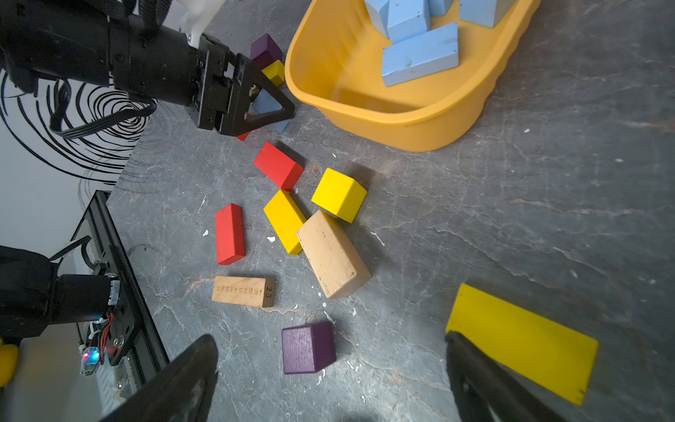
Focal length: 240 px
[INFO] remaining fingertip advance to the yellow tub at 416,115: 0.078 m
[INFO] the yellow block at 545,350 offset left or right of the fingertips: 0.109 m to the right
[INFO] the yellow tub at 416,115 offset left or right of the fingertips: 0.047 m to the right
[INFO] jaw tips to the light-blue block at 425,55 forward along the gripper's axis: 0.162 m
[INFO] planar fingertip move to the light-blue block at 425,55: 0.076 m to the right, 0.107 m up
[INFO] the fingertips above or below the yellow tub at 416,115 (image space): below
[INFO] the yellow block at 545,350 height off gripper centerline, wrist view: 0.025 m down
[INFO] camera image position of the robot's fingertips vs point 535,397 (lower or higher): higher
